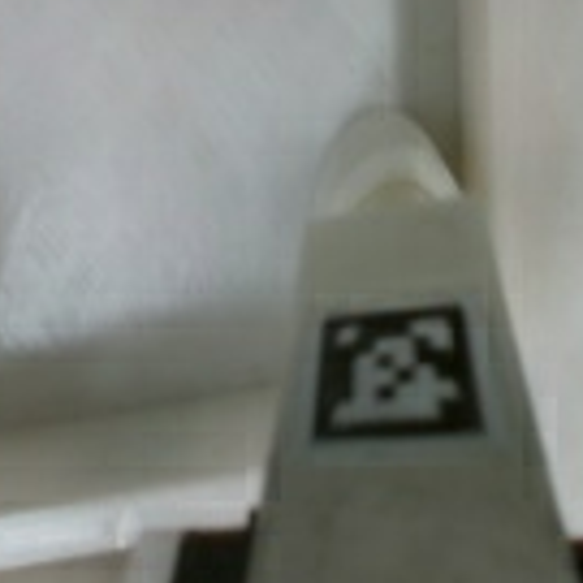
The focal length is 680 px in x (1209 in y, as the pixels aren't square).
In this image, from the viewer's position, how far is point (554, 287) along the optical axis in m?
0.133

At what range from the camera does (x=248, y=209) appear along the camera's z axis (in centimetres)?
15.7

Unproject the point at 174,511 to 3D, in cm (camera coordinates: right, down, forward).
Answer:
(-2.4, 2.6, 15.0)

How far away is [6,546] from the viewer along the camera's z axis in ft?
0.505

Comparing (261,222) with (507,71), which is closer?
(507,71)

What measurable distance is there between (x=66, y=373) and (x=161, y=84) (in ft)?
0.145

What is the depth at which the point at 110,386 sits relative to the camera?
6.45 inches

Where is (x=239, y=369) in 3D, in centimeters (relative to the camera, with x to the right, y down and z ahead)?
(-1.2, 1.0, 16.3)

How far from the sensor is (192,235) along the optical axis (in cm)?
15.8

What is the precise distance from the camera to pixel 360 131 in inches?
5.82

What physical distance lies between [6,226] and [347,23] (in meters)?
0.080

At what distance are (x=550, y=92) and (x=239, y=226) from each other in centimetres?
7.0

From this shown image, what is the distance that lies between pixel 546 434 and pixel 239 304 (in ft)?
0.229

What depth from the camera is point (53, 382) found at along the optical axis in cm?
16.4

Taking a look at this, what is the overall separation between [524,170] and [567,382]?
0.027 meters

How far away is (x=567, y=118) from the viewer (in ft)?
0.416

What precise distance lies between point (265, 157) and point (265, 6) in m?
0.019

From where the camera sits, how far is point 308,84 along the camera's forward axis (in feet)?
0.497

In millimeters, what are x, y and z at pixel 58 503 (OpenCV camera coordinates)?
(-49, 25, 152)

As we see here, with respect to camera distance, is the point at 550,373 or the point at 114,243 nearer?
the point at 550,373
